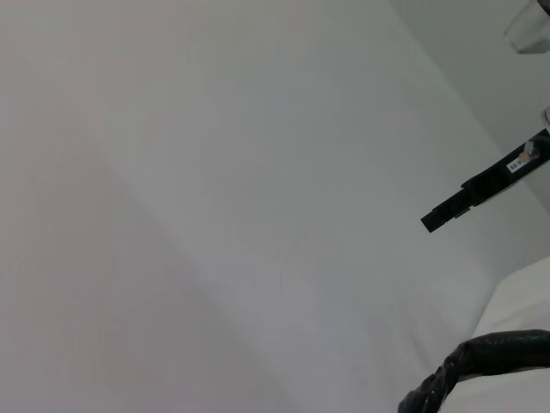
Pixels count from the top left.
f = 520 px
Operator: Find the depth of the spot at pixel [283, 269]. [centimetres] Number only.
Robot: 46.6
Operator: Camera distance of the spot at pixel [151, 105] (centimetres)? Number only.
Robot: 44.0
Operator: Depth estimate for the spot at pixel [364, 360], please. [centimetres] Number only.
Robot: 48.5
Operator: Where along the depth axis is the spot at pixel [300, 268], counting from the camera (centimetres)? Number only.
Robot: 47.7
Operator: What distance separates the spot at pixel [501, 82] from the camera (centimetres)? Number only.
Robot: 69.5
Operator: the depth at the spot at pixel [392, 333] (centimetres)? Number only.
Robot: 51.6
